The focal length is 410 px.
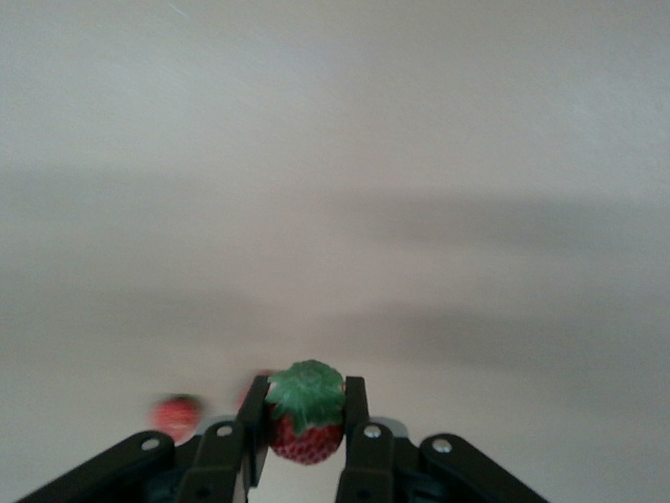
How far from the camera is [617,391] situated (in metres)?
0.280

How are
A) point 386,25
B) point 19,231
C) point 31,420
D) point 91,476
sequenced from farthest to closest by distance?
point 31,420 → point 19,231 → point 386,25 → point 91,476

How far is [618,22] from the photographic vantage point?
22.1cm

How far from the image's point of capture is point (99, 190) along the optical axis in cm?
26.3

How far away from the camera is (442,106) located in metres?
0.238

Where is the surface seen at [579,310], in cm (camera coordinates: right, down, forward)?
(16.0, 3.8, 26.6)

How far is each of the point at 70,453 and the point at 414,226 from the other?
323 millimetres

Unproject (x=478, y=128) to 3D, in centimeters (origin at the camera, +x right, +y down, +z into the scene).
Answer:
(8.4, -7.4, 24.0)

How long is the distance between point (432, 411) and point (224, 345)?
15.7 cm

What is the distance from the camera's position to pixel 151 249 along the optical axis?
27.2cm

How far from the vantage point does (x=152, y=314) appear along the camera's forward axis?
0.935 ft

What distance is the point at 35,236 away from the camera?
27.4cm

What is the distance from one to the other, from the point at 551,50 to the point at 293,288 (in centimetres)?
21.0

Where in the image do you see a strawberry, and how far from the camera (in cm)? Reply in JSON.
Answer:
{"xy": [306, 421], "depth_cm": 12.5}

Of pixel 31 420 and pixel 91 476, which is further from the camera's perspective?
pixel 31 420

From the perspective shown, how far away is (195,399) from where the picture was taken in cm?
30.1

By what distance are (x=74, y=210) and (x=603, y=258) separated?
13.65 inches
